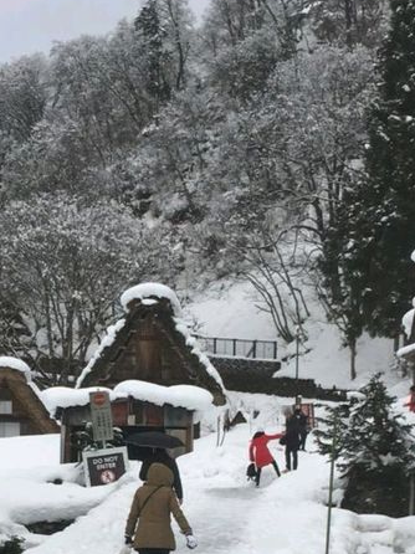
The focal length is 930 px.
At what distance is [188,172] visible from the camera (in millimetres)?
65680

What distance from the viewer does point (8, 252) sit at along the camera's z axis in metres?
43.6

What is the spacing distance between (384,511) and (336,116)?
3303cm

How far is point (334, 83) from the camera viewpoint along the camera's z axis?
167 ft

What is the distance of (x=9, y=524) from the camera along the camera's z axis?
21957 millimetres

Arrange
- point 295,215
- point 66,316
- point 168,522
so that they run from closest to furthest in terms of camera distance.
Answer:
point 168,522, point 66,316, point 295,215

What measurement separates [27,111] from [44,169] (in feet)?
47.3

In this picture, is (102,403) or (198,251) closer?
(102,403)

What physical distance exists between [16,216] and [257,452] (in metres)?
24.3

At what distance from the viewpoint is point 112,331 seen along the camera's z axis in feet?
107

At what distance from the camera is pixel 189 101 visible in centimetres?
6576

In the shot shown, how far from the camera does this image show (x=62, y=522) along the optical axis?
22.5 metres

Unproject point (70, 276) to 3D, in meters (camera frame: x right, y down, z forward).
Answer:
(-6.31, -0.02, 42.87)

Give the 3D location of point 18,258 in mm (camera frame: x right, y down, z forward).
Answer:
(-8774, -819, 43282)

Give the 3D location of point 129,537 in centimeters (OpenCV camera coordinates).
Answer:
(-93, 312, 1095)

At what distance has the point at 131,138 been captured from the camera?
237 ft

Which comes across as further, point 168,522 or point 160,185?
point 160,185

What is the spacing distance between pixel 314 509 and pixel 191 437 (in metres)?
13.6

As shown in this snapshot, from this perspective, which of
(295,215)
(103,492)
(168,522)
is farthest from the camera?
(295,215)

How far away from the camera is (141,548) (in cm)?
1058

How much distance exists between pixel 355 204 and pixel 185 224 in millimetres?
22196

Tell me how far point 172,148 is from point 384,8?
1742cm
